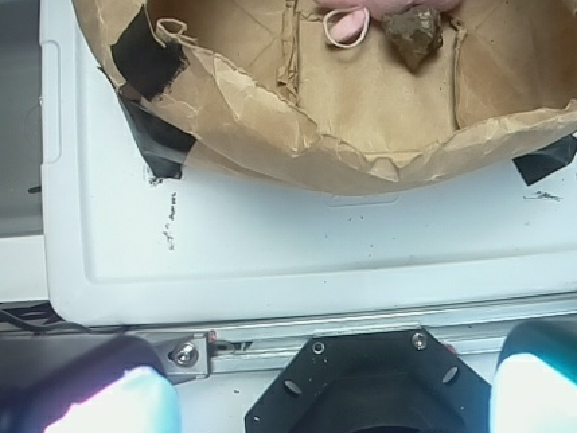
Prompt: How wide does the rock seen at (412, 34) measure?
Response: 3.0 centimeters.

